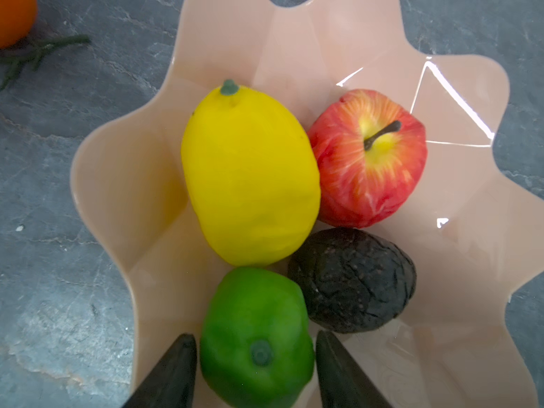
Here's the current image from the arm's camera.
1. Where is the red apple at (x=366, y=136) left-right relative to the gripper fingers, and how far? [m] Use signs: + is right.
0.056
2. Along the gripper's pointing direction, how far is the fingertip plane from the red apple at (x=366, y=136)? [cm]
5.4
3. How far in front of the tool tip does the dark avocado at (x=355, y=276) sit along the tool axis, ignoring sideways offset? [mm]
28
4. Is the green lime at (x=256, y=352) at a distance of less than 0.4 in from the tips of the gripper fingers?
No
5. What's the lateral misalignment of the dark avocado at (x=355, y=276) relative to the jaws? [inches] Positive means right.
2.0
